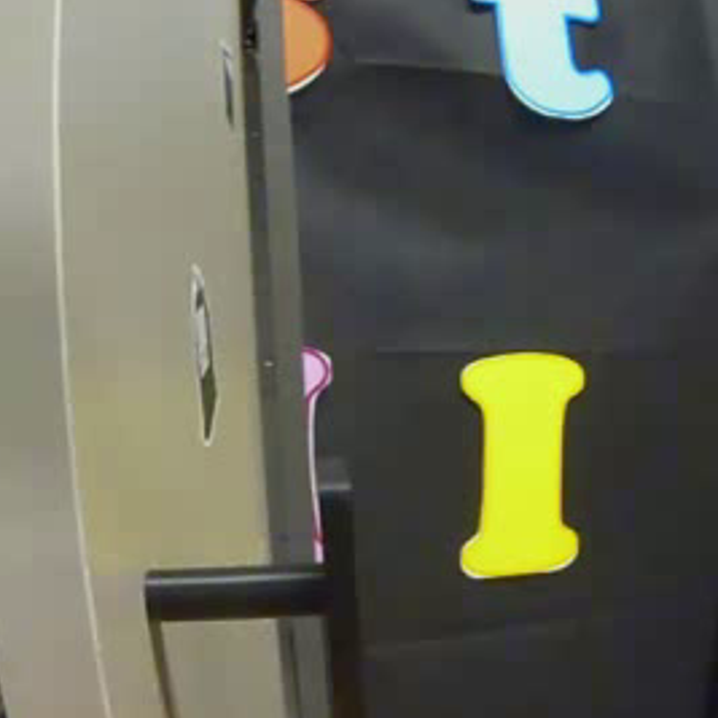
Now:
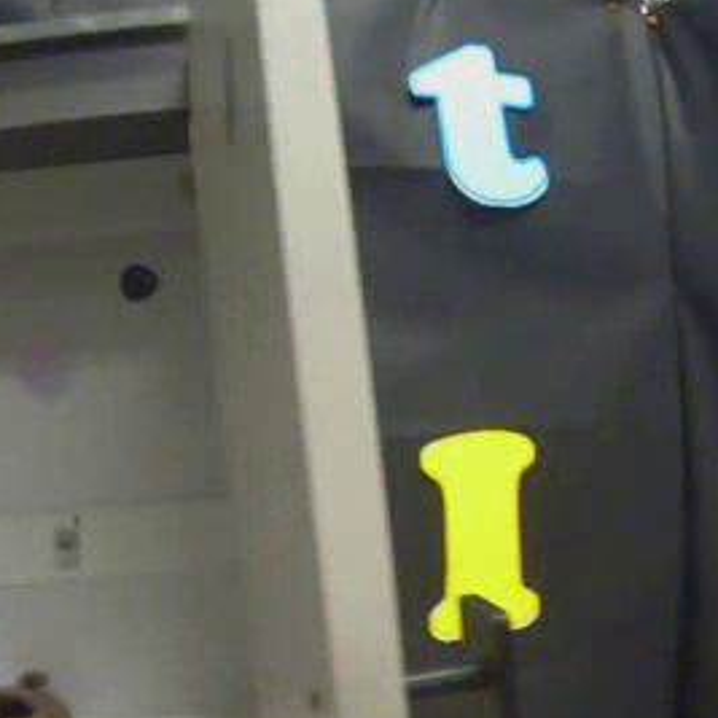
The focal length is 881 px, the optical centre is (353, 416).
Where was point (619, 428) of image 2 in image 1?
[675, 361]
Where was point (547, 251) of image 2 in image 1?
[607, 169]
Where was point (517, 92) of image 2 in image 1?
[582, 5]
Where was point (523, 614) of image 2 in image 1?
[560, 555]
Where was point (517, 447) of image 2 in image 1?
[564, 373]
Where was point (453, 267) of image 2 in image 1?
[505, 178]
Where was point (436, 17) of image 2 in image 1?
out of view
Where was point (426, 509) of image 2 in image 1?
[459, 432]
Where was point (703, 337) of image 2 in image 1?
out of view
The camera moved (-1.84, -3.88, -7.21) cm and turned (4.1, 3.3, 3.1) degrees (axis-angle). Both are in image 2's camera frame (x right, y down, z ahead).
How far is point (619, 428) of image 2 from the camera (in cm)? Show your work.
Match in image 1: (675, 361)
Lens distortion: too large to triangulate
Depth by eye ≈ 118.2 cm
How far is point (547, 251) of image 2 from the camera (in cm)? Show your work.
Match in image 1: (607, 169)
Lens distortion: too large to triangulate
Depth by eye ≈ 116.6 cm
